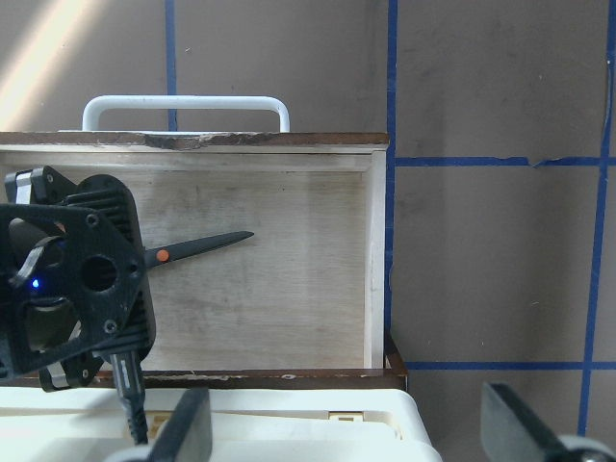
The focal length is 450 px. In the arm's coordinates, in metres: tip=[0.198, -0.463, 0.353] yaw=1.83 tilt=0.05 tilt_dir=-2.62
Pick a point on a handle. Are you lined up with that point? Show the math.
Handle: pixel (99, 105)
Going straight down, the gripper lands at: (329, 283)
Gap right in the picture ≈ -0.178 m
Gap up in the picture ≈ 0.150 m
Picture right, in the arm's axes = (cos(yaw), sin(yaw)) = (cos(1.83), sin(1.83)) = (-0.256, 0.967)
Picture up, in the arm's axes = (-sin(yaw), cos(yaw)) = (-0.967, -0.256)
Move = gap right · picture right + gap up · picture up = -0.178 · (-0.256, 0.967) + 0.150 · (-0.967, -0.256) = (-0.099, -0.211) m
Goal = tip + move = (0.198, -0.463) + (-0.099, -0.211) = (0.099, -0.674) m
Length of the move = √((-0.099)² + (-0.211)²) = 0.233 m
Lined up (within 0.02 m)? 0.233 ≥ 0.02, so no
